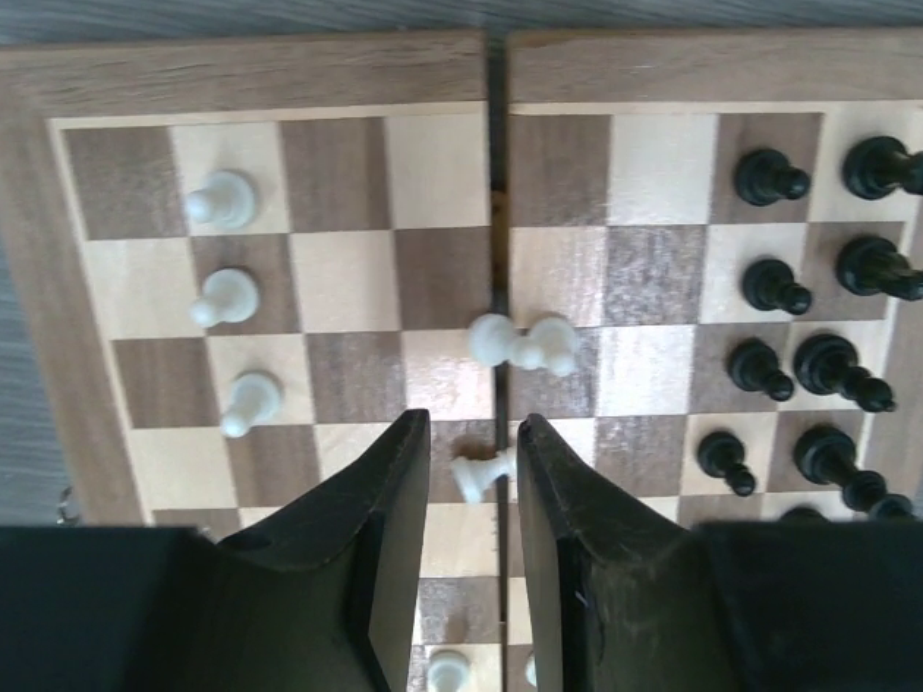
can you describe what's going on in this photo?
a gripper with two dark fingers is reaching over a wooden chess board seen from above. black pieces are lined up on the right side, and some white pieces stand on the left and toward the bottom. a couple of white pieces are lying on their sides near the middle.

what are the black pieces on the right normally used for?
playing chess

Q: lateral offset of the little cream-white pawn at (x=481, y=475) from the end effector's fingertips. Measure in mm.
right by 3

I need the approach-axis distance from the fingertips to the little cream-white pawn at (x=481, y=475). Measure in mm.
14

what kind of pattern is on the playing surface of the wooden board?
light and dark checkered squares

